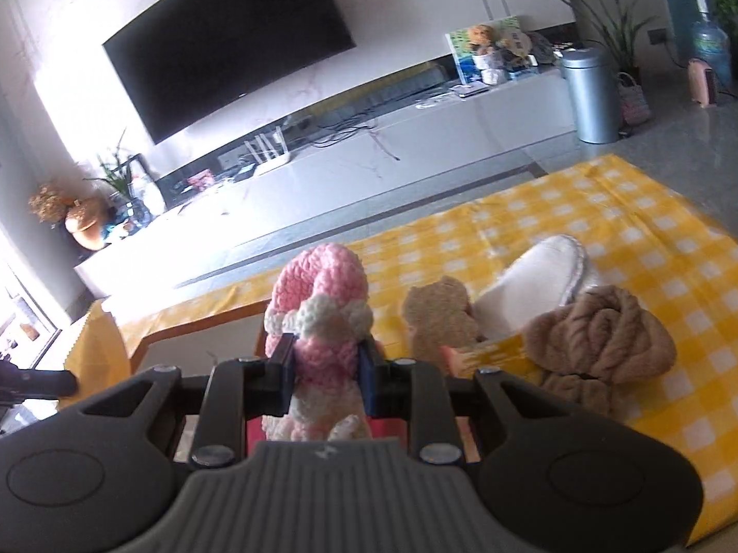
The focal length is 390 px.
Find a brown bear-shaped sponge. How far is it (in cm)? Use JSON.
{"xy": [438, 319], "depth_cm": 37.6}
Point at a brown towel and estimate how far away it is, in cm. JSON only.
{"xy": [602, 337], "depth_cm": 24.6}
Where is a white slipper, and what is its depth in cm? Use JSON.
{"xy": [545, 279], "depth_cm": 34.4}
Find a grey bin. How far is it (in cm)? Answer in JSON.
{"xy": [597, 104], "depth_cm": 124.2}
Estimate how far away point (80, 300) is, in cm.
239.3
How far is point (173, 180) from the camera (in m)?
2.16
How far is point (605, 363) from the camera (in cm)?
23.2
